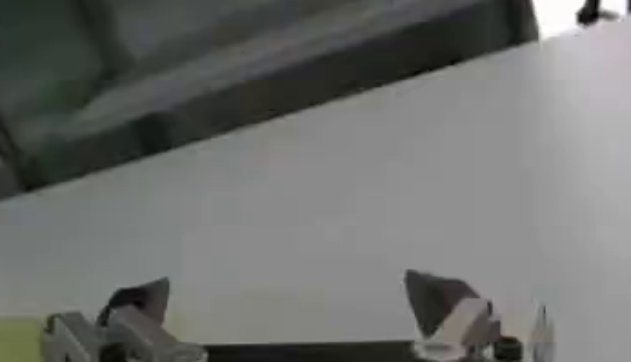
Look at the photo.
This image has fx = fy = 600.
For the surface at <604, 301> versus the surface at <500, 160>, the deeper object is the surface at <500, 160>.
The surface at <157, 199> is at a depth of 21.3 in.
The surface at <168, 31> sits 55.6 in from the camera.
